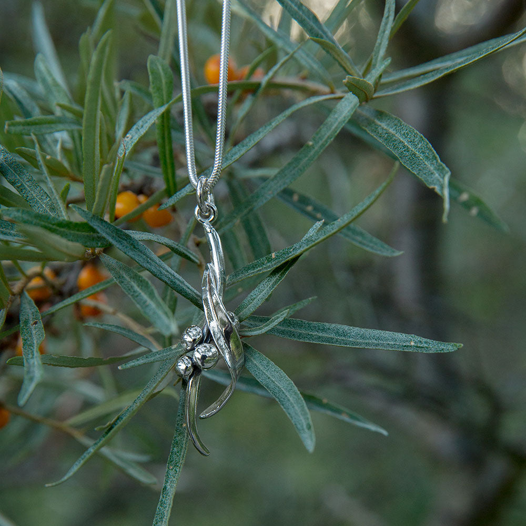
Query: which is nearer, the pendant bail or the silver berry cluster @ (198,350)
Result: the silver berry cluster
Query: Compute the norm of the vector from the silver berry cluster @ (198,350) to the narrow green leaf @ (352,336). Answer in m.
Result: 0.027 meters
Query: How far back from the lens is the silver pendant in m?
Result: 0.117 meters
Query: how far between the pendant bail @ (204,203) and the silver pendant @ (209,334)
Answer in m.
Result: 0.032 meters
